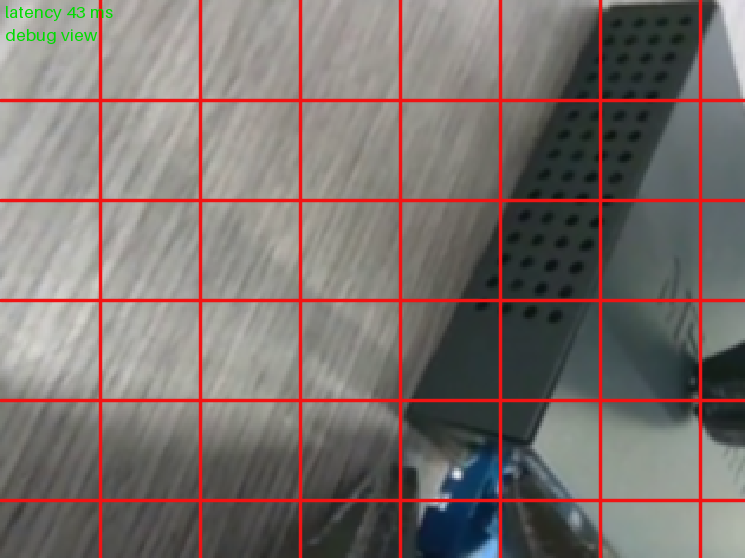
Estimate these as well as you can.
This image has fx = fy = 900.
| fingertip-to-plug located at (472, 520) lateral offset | 4 mm right |
